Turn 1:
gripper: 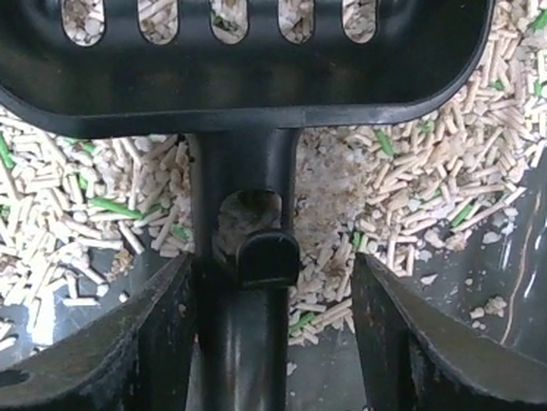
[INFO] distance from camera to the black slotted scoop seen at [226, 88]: 4.8 inches.
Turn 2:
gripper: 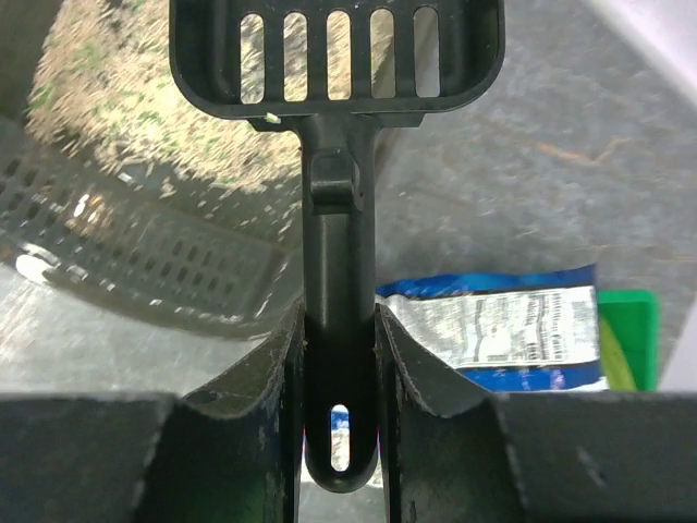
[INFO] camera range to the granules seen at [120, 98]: 12.5 inches.
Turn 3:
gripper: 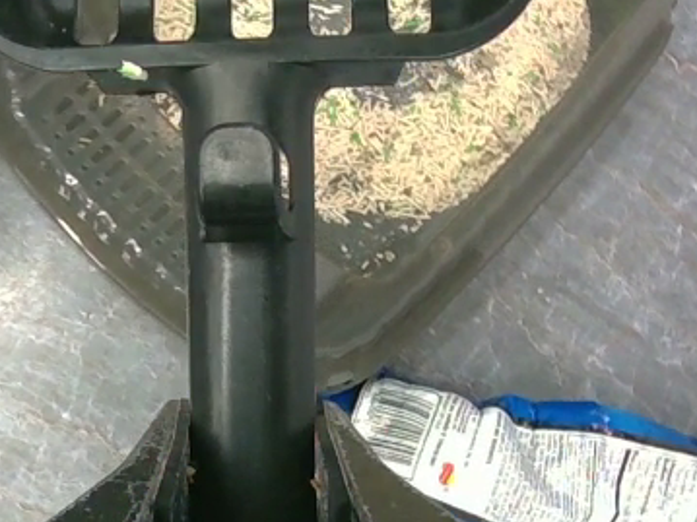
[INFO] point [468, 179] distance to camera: 18.6 inches.
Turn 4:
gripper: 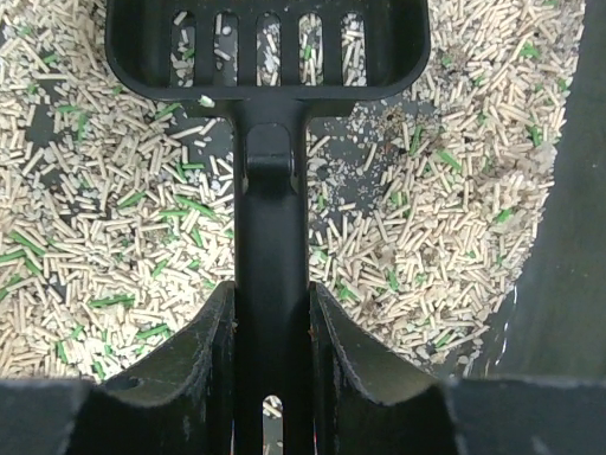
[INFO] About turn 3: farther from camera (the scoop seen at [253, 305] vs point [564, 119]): Point [564, 119].
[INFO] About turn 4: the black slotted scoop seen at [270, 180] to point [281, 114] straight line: 0.8 inches.
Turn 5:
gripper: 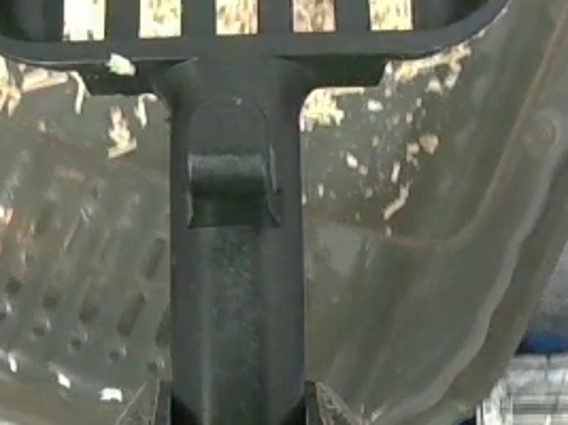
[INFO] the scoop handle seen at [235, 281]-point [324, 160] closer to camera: The scoop handle seen at [235, 281].
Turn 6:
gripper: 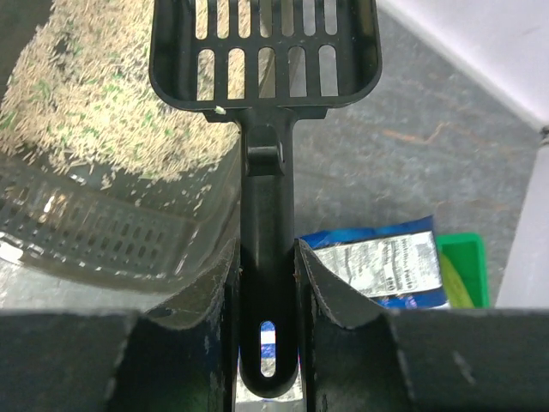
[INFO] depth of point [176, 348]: 1.8 inches.
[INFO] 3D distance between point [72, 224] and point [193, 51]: 7.4 inches.
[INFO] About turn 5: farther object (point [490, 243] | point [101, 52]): Point [490, 243].
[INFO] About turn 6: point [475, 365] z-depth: 1.2 inches.
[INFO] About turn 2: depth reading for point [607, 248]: 18.4 inches.
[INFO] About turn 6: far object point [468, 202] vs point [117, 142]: Point [468, 202].
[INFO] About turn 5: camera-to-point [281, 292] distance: 5.3 inches.
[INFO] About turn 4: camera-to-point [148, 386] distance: 2.9 inches.
